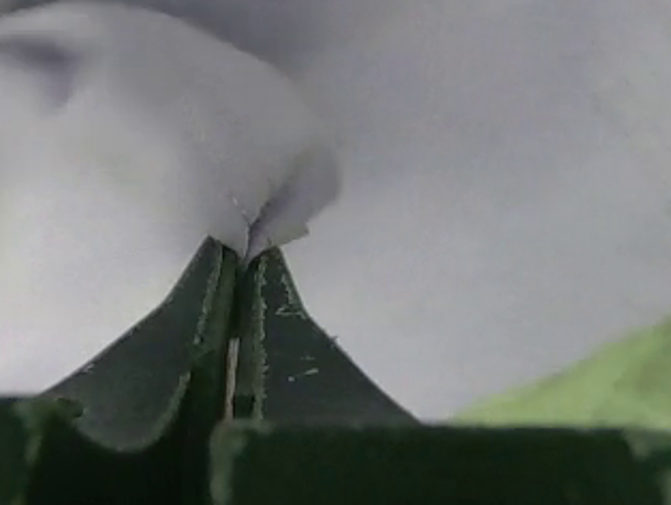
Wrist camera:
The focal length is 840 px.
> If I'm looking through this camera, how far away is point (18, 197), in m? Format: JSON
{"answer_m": 0.19}
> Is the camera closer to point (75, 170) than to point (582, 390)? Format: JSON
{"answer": true}
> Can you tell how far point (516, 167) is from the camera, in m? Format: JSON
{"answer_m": 0.20}
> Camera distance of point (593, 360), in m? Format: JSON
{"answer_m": 0.23}
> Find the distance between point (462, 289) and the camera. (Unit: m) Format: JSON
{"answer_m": 0.22}
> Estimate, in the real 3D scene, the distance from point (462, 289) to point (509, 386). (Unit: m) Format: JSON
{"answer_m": 0.03}
